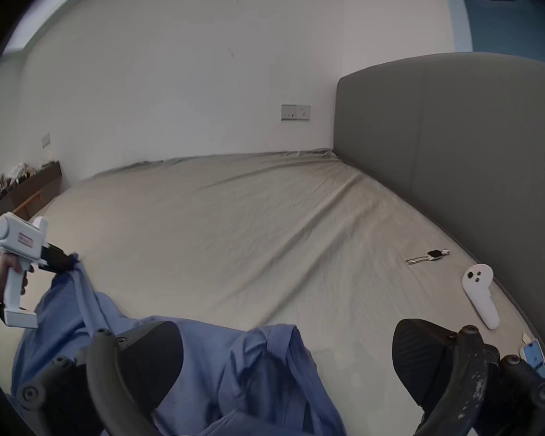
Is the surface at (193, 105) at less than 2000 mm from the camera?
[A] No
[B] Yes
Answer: B
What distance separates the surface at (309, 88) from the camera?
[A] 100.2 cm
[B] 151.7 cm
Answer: A
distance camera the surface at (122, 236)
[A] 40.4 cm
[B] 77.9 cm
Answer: A
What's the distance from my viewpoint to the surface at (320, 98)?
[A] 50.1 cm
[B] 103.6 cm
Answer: B
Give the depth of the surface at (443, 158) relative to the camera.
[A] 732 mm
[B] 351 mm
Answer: B
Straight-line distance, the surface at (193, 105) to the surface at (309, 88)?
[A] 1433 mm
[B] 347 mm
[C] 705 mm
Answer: C
